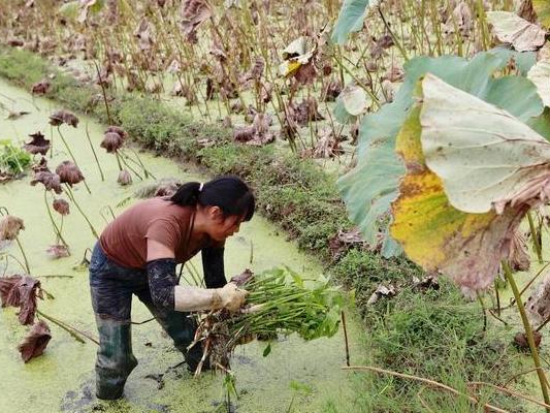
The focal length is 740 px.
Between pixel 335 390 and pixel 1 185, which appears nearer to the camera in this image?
pixel 335 390

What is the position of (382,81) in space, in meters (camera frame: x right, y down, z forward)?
(0.57, -0.66, 3.88)

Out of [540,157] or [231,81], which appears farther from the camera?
[231,81]

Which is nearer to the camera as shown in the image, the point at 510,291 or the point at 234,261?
the point at 510,291

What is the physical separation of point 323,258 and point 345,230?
0.48 ft

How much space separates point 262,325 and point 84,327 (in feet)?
3.18

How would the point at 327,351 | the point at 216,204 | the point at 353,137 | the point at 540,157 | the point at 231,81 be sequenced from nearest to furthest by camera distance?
the point at 540,157
the point at 216,204
the point at 327,351
the point at 353,137
the point at 231,81

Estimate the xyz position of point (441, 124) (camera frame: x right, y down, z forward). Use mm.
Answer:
(217, -107, 963)

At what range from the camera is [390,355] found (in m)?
2.29

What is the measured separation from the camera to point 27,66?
6765 mm

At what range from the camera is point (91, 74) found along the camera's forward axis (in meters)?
6.32

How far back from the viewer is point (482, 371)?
2.06 metres

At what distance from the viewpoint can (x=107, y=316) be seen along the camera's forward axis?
2.36 meters

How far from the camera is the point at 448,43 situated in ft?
14.3

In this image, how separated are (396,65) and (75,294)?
2569 millimetres

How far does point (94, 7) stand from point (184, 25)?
0.56m

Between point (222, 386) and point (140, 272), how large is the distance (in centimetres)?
46

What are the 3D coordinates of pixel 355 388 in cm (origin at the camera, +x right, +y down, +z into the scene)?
(24, 54, 218)

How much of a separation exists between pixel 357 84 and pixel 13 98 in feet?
12.8

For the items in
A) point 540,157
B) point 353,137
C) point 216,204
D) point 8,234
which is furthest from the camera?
point 353,137

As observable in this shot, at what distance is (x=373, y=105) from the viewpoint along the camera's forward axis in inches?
146

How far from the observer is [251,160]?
3863mm

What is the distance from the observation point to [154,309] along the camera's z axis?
245cm
